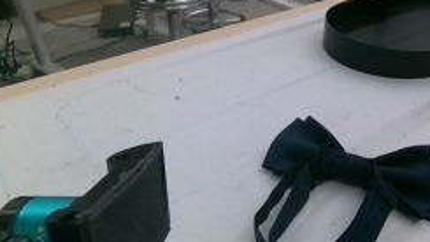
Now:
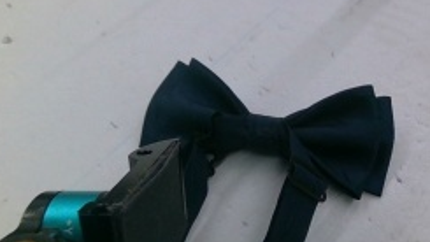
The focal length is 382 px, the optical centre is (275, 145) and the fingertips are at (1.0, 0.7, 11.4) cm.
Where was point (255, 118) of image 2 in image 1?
[349, 155]
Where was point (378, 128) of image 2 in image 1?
out of view
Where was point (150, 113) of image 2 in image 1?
[273, 145]
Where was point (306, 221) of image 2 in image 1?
[381, 221]
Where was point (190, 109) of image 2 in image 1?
[303, 145]
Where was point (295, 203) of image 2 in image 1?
[375, 204]
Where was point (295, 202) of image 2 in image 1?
[375, 203]
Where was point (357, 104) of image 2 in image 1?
[423, 156]
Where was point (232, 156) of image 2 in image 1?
[328, 182]
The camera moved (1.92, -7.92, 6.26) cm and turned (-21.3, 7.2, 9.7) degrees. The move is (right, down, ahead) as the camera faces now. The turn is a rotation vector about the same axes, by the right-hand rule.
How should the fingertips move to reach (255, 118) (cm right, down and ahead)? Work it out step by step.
Match in image 1: (349, 155)
Lens distortion: small
Without the rotation = (349, 155) rotated by (21.3, -7.2, -9.7) degrees = (291, 0)
Shift in y = 0 − 118 = -118 px
Pixels from centre = 0 − 145 = -145 px
Depth = (focal length × move down − pixels from centre × move ahead) ÷ shift = (382 × (-7.92) − (-145) × 6.26) ÷ (-118) = (-3025.44 − (-907.7)) ÷ (-118) = -2117.74 ÷ (-118) = 17.9 cm
Right of the camera = (x − centre x) × depth ÷ focal length = (255 − 275) × 17.9 ÷ 382 = -0.9 cm
Down from the camera = (y − centre y) × depth ÷ focal length = (118 − 145) × 17.9 ÷ 382 = -1.3 cm
Offset = (right, down, depth) − fingertips = (-0.9, -1.3, 17.9) − (1.0, 0.7, 11.4) = (-1.9, -2.0, 6.5) cm
Would the fingertips close on that exact spot? no
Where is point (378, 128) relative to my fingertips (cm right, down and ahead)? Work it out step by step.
Match in image 1: out of view, so can't triangulate
Estimated depth ≈ 17.8 cm
Right of the camera = (x − centre x) × depth ÷ focal length = (378 − 275) × 17.8 ÷ 382 = 4.8 cm
Down from the camera = (y − centre y) × depth ÷ focal length = (128 − 145) × 17.8 ÷ 382 = -0.8 cm
Offset = (right, down, depth) − fingertips = (4.8, -0.8, 17.8) − (1.0, 0.7, 11.4) = (3.8, -1.5, 6.4) cm
Would the fingertips close on that exact spot? no
